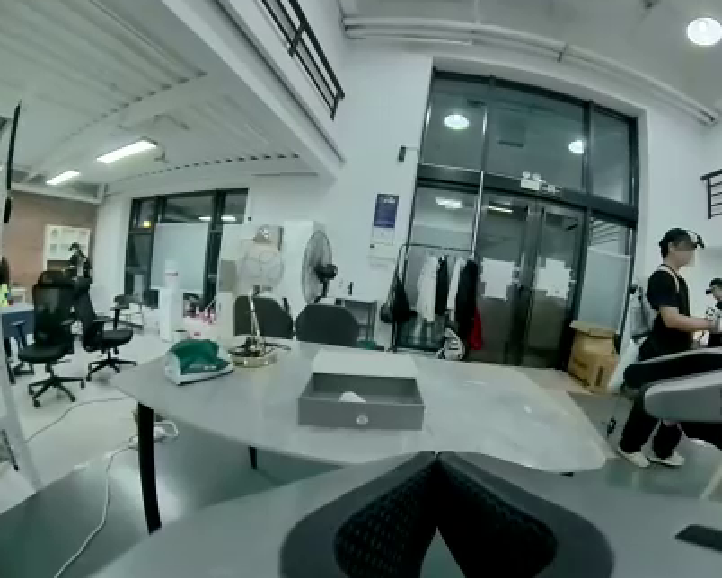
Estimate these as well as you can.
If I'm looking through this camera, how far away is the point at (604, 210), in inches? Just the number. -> 115.8
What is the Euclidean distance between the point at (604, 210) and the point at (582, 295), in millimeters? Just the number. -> 1348
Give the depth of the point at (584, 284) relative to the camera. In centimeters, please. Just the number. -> 307.6
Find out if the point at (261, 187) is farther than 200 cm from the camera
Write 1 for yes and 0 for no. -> 1
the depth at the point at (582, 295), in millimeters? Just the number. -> 3079
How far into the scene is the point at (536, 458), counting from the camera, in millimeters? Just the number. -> 344
